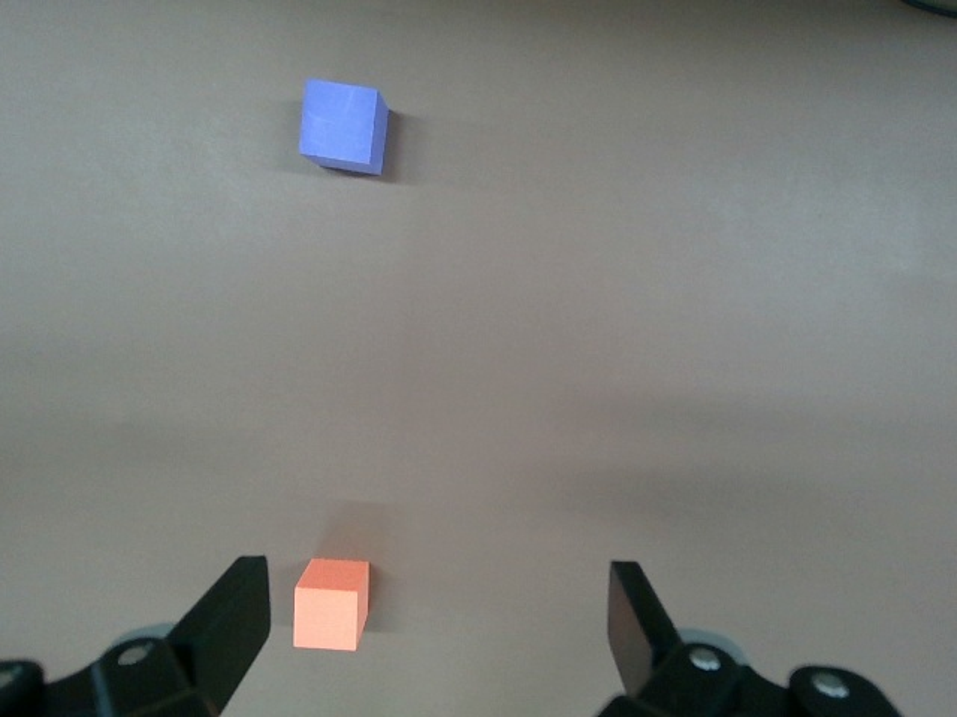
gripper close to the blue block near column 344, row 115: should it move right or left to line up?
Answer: Left
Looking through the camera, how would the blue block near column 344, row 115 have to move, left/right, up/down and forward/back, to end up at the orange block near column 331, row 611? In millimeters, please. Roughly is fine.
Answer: Left 31 mm, down 439 mm, forward 75 mm
